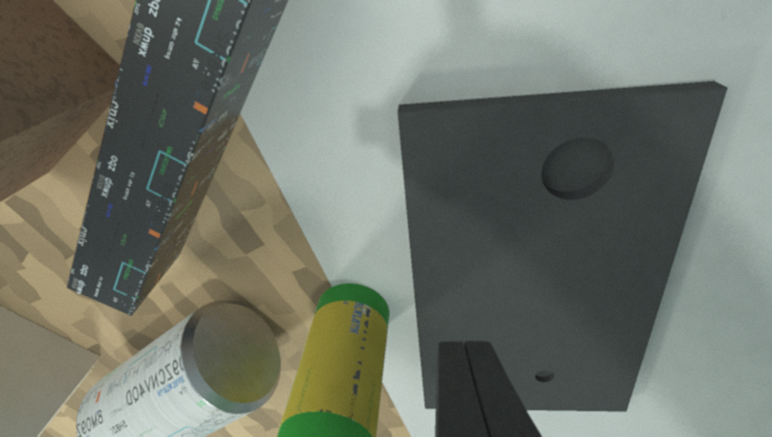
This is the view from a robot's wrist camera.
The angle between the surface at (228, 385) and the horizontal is 90 degrees.
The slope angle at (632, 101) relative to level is 0 degrees.
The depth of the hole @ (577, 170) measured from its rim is 0.8 centimetres.
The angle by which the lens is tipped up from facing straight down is 33 degrees.
